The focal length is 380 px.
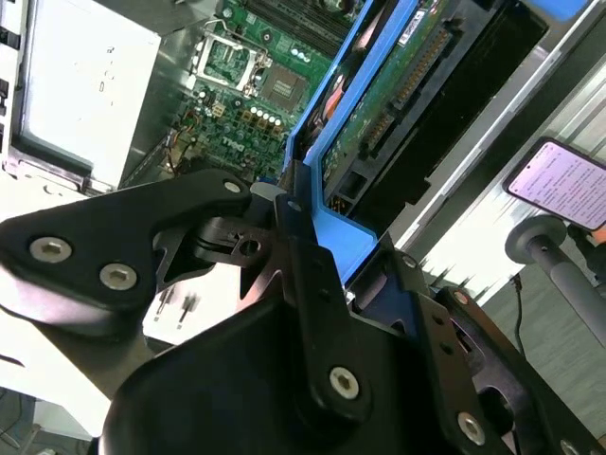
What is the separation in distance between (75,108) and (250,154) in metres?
0.199

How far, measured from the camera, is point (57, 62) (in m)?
0.255

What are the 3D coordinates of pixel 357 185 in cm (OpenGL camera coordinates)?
(2.0, 1.4, -13.2)

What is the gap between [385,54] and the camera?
0.139 meters

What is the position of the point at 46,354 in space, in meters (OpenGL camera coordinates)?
(-0.045, -0.023, -0.065)

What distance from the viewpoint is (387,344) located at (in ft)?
0.285

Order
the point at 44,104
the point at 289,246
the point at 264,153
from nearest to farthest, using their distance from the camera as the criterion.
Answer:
the point at 289,246
the point at 44,104
the point at 264,153

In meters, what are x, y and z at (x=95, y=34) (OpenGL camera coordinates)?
(-0.137, 0.126, -0.246)

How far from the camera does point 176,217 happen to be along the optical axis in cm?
8.8

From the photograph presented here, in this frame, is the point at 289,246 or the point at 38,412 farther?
the point at 38,412

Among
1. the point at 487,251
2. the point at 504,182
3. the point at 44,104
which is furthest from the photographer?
the point at 487,251

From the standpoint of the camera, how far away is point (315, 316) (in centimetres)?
7.5

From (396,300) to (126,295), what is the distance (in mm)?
73

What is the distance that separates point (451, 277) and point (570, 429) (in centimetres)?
51.2

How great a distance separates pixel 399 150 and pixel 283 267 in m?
0.061

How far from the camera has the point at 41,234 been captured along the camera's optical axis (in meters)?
0.067

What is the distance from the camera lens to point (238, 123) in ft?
1.383

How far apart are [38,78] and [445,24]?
27.7 cm

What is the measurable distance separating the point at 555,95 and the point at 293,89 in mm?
241

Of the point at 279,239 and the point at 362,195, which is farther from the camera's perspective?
the point at 362,195

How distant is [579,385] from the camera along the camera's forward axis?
2.089m

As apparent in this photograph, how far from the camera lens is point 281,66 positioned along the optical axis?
0.387m
